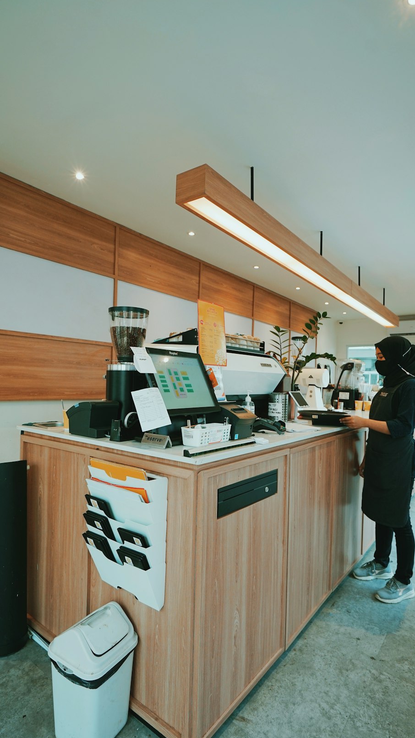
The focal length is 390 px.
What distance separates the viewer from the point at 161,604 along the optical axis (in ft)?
4.21

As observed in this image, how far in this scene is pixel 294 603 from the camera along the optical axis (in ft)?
5.96

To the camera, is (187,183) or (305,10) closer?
(305,10)

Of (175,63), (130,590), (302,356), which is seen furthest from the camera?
(302,356)

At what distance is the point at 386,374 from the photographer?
2.39m

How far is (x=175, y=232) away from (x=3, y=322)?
2002mm

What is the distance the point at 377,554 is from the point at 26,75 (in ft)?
11.7

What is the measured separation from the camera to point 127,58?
196 centimetres

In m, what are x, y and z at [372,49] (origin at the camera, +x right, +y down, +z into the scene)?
(0.79, -1.53, 1.87)

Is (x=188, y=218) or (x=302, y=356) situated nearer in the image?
(x=188, y=218)

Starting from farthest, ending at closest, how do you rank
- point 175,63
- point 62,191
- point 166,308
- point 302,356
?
point 302,356, point 166,308, point 62,191, point 175,63

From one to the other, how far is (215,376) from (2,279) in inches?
82.2

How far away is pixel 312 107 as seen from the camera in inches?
90.4

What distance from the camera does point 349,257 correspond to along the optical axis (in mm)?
4886

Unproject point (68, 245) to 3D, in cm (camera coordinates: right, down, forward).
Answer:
(-123, -109, 344)

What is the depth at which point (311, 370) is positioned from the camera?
3.17m

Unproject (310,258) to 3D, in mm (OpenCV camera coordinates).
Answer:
(890, -953, 3346)

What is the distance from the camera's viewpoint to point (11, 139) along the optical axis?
2.61 m

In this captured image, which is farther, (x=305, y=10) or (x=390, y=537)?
(x=390, y=537)

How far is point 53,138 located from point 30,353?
5.19 feet

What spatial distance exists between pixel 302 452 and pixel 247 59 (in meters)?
1.97

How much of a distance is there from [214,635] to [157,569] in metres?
0.29

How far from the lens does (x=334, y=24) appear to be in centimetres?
175
